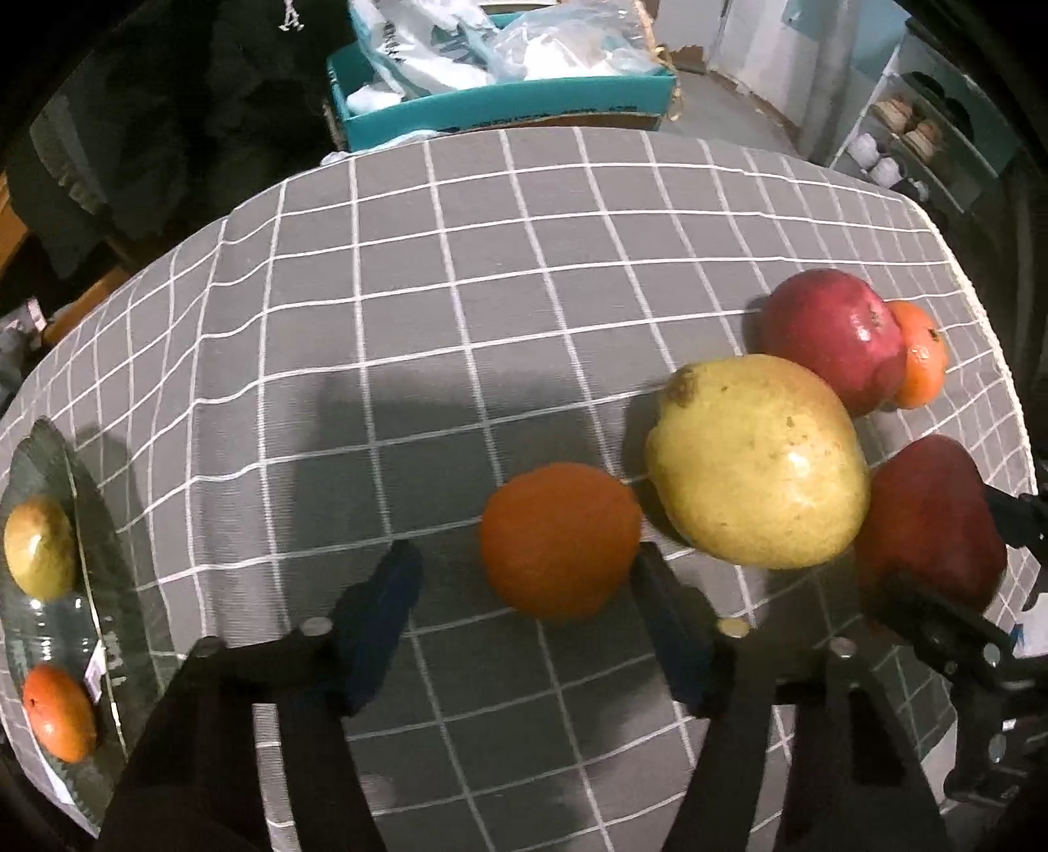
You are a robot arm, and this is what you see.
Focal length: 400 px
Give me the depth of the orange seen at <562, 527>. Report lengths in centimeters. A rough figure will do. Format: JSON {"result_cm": 10}
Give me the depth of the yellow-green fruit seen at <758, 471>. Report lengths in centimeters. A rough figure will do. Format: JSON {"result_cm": 9}
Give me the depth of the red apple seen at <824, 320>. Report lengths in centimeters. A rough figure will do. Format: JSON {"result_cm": 12}
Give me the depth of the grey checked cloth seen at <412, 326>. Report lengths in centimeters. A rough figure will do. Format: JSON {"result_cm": 15}
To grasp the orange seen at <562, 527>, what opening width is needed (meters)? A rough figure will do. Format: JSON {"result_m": 0.04}
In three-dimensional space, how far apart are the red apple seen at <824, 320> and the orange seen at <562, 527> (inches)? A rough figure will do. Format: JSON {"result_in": 5}
